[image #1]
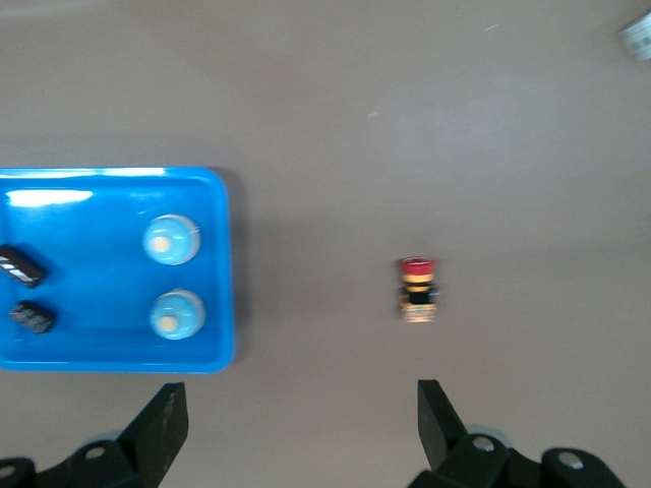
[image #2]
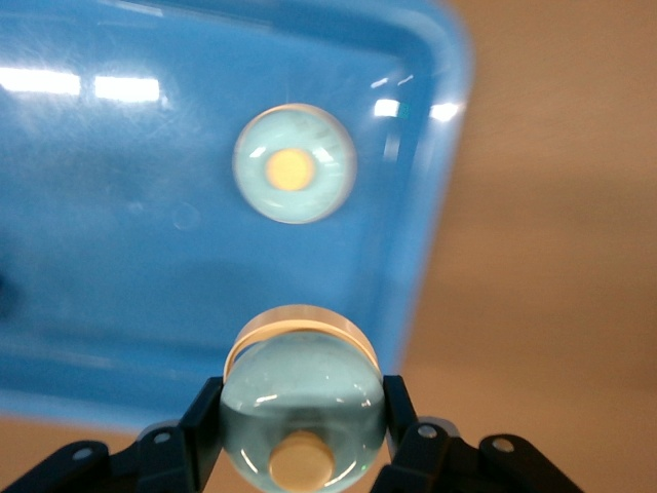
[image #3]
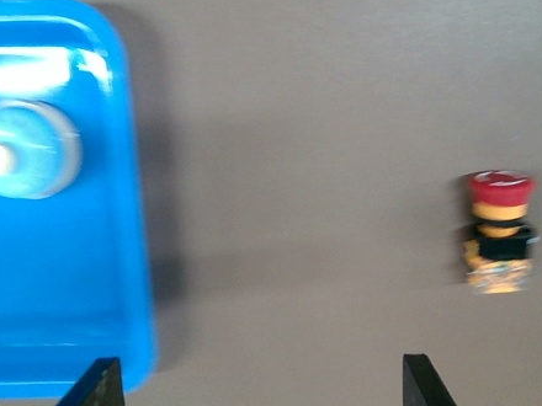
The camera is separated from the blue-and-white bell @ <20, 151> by 287 millimetres.
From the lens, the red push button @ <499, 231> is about 300 millimetres away.
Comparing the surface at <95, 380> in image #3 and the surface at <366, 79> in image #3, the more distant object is the surface at <366, 79> in image #3.
